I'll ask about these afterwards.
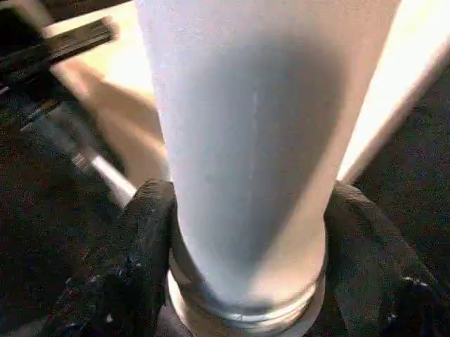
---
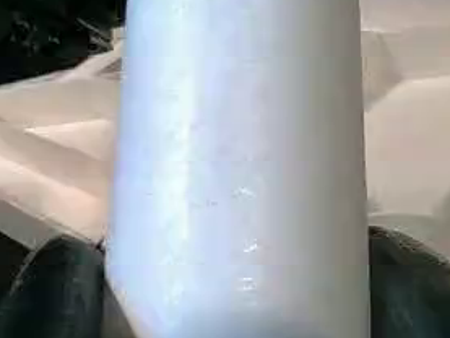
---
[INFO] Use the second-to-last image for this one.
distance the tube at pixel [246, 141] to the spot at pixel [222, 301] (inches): 2.1
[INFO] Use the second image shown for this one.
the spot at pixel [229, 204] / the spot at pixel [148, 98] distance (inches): 0.9
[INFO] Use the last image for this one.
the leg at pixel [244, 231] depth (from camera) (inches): 3.3
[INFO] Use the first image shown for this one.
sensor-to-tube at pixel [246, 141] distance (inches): 2.0
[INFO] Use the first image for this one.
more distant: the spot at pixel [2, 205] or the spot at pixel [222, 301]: spot at pixel [2, 205]
